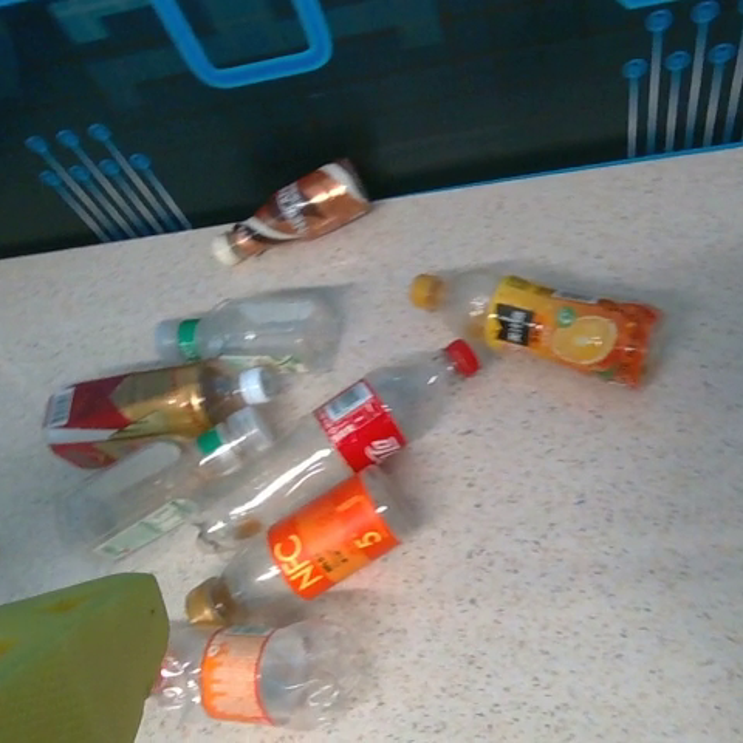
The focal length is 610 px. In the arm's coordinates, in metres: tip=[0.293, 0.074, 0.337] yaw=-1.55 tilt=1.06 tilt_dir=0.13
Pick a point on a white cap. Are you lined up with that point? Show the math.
White cap: at (257, 383)
Spot straight below the gripper: (571, 733)
Error right in the picture ≈ -0.222 m
Error up in the picture ≈ 0.249 m
Picture right, in the arm's axes = (cos(yaw), sin(yaw)) = (cos(-1.55), sin(-1.55)) = (0.021, -1.000)
Picture up, in the arm's axes = (-sin(yaw), cos(yaw)) = (1.000, 0.021)
Move = error right × picture right + error up × picture up = -0.222 × (0.021, -1.000) + 0.249 × (1.000, 0.021) = (0.244, 0.227) m
New position = tip + move = (0.293, 0.074) + (0.244, 0.227) = (0.537, 0.301) m
Length of the move = √(0.244² + 0.227²) = 0.333 m
Lined up (within 0.02 m)? 0.333 ≥ 0.02, so no
